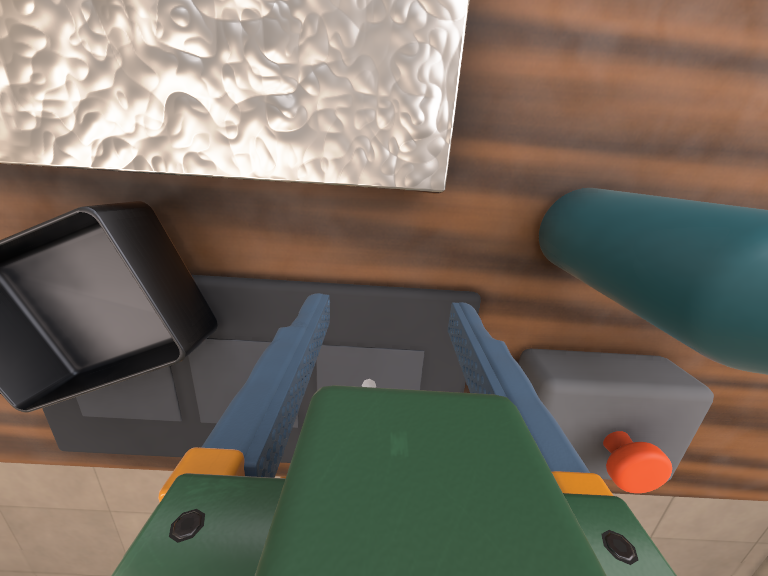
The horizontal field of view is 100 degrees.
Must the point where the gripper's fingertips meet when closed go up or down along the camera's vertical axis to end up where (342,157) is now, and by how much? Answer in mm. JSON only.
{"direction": "up", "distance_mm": 85}

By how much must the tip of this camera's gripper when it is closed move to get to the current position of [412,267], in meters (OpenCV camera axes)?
(0.018, -0.028, 0.069)

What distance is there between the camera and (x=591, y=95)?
0.196 meters

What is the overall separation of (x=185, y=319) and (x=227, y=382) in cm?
7.7

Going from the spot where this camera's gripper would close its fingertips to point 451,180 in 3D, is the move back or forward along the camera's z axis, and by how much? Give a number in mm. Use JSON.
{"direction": "forward", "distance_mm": 46}

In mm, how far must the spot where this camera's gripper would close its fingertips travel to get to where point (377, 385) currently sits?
112

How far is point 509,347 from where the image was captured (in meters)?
0.261

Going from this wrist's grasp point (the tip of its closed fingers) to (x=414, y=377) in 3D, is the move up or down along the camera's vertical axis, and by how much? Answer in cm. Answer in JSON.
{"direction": "down", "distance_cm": 5.8}

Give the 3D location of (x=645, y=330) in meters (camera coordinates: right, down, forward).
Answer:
(0.207, 0.034, 0.255)

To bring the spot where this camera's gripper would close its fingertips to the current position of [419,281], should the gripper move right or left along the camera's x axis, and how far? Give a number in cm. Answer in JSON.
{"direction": "right", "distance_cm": 2.4}

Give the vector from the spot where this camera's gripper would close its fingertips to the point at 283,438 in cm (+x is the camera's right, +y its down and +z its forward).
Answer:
(-3.1, 2.9, -7.8)

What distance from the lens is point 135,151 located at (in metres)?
0.178

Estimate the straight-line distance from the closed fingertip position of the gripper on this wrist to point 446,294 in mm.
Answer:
79

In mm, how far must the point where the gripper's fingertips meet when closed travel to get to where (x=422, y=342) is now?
87

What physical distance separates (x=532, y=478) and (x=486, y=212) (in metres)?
0.207

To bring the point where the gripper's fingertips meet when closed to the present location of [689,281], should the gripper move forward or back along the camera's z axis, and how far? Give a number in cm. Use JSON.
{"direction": "back", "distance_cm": 5.6}

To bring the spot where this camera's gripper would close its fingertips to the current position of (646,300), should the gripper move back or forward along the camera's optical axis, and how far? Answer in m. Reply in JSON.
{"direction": "back", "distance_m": 0.036}

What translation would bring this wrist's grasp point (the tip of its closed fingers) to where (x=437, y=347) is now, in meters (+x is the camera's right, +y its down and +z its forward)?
(0.038, 0.033, 0.080)

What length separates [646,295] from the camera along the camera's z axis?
0.431 ft

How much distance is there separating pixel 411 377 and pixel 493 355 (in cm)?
14.6
